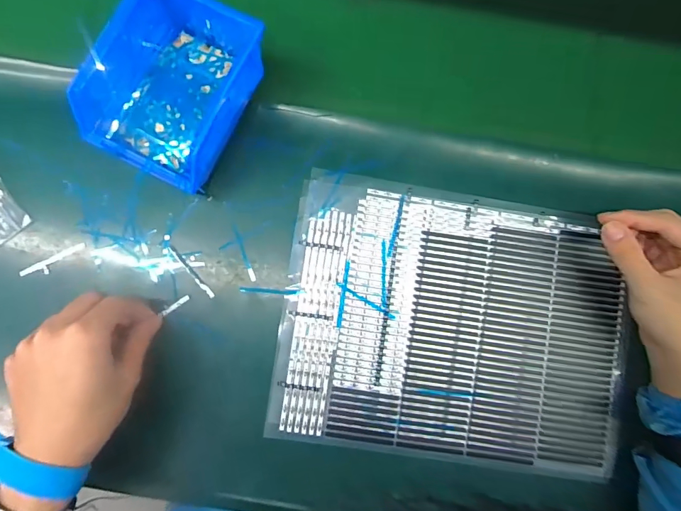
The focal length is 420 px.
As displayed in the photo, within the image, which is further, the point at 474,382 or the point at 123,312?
the point at 474,382

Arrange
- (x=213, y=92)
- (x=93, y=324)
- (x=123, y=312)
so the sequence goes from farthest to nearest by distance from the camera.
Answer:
(x=213, y=92), (x=123, y=312), (x=93, y=324)

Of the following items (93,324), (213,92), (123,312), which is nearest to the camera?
(93,324)

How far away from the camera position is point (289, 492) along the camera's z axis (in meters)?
0.373

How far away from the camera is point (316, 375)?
1.220 feet

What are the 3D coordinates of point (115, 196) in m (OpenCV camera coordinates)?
(-0.203, -0.053, 0.381)

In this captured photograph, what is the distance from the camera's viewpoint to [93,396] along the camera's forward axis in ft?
0.956

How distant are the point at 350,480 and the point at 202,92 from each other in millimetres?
370

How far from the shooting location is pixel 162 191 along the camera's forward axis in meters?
0.379

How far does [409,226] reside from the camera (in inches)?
15.17

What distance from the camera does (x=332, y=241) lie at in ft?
1.249

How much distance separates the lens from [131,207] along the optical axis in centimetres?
38.1

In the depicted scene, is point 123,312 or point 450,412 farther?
point 450,412

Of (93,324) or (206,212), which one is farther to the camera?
(206,212)

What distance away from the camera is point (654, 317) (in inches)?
13.11

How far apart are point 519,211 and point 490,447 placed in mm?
213

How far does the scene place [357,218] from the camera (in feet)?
1.260

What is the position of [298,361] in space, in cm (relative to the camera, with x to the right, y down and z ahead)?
(-3.7, 9.4, 37.2)

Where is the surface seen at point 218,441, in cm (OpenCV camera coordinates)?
(-10.8, 16.4, 37.2)

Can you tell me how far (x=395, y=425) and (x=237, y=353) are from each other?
0.155m

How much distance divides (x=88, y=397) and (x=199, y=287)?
12.2 cm

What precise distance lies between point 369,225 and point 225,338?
16.7 cm

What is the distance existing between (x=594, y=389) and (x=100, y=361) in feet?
1.340
